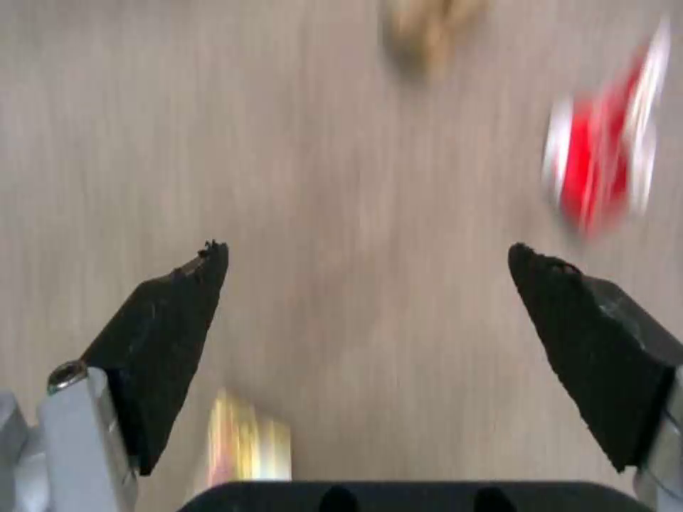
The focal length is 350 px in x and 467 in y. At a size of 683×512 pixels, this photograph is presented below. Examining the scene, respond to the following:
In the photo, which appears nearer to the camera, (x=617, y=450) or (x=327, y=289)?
(x=617, y=450)

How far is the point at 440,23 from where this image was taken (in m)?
0.361

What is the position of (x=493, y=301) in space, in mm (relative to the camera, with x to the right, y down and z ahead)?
(134, 29, 306)

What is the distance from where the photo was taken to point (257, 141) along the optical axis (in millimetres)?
300

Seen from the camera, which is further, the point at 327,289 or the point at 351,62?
the point at 351,62

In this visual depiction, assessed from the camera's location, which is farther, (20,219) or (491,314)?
(491,314)

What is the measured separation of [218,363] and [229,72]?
200 mm

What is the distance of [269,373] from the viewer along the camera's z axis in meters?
0.242

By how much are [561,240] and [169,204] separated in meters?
0.366

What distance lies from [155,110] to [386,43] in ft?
0.799

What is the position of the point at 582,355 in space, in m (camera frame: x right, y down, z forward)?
(0.062, 0.019, 0.088)

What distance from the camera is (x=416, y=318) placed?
282mm

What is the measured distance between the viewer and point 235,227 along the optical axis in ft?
0.888

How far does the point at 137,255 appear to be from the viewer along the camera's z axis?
0.245 meters

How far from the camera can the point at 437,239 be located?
313mm

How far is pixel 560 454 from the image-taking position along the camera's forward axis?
11.01 inches

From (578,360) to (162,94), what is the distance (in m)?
0.321

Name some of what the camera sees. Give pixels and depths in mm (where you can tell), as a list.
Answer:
- yellow-black snack wrapper [246, 444]
- red-white carton scrap [605, 177]
- tan paper scrap [430, 21]: 357 mm
